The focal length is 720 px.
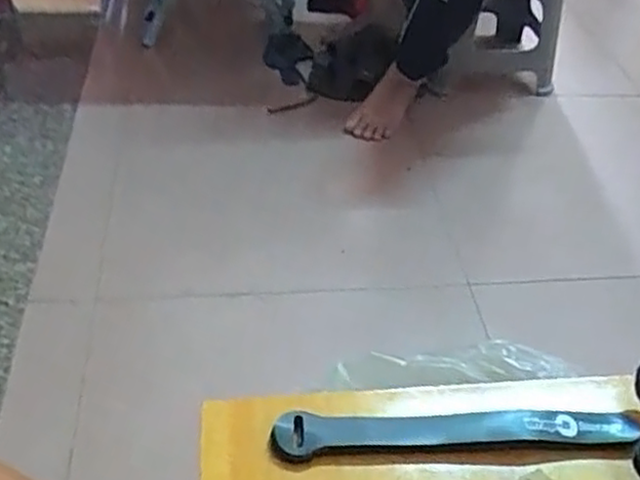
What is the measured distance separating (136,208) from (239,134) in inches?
12.70

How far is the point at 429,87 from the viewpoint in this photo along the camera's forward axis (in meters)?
1.705

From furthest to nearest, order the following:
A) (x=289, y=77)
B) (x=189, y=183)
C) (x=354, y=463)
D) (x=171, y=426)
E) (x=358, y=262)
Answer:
1. (x=289, y=77)
2. (x=189, y=183)
3. (x=358, y=262)
4. (x=171, y=426)
5. (x=354, y=463)

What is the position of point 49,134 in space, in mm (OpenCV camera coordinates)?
(-559, -217, 1518)

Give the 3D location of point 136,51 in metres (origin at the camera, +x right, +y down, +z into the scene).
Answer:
(-0.507, -0.522, 2.030)

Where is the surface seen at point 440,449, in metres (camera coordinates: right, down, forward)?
(0.065, 0.113, 0.379)

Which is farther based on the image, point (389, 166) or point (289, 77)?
point (289, 77)

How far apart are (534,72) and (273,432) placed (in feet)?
5.288

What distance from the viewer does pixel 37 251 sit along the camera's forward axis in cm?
122.1

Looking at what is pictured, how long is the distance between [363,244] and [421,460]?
1039 millimetres

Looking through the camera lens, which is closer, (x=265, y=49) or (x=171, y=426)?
(x=171, y=426)

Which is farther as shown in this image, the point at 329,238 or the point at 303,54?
the point at 303,54

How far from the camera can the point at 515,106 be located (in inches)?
69.67

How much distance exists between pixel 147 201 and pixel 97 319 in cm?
37.9

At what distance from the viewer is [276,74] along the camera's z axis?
6.095 feet

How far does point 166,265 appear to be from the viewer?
130.5cm

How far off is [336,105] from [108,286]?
2.493 ft

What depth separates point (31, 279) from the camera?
1170 mm

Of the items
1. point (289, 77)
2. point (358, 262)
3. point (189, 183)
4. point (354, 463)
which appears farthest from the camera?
point (289, 77)

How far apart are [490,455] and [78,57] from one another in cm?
186.9

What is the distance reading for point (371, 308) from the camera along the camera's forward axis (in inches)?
46.24

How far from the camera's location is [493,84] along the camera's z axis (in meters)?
1.782

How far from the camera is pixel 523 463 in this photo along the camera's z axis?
37.7 centimetres
